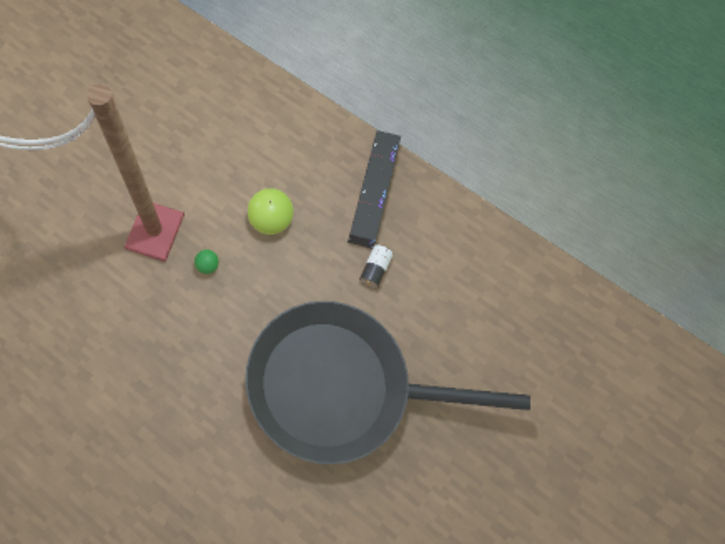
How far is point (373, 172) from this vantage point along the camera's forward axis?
1148 mm

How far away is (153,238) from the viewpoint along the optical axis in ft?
3.558

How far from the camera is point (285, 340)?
3.523 feet

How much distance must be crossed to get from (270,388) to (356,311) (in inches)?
6.95

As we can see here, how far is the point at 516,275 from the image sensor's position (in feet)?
3.819

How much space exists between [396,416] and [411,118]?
1.469 metres

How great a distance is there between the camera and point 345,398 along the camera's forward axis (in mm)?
1059

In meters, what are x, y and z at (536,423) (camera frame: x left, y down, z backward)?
(-0.253, 0.225, -1.092)

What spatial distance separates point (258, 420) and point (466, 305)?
38.0 cm

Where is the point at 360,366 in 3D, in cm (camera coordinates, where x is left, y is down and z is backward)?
(0.6, 14.6, -107.7)

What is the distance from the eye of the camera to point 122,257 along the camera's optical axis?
1.083 m

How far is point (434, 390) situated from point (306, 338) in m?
0.205

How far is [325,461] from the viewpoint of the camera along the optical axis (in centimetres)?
98.7

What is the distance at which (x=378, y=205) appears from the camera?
44.51 inches

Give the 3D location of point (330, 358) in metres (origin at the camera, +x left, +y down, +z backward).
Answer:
(0.051, 0.134, -1.075)

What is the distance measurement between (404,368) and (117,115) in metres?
0.553

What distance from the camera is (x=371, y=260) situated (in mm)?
1108

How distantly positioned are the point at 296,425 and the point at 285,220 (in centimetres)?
31.6
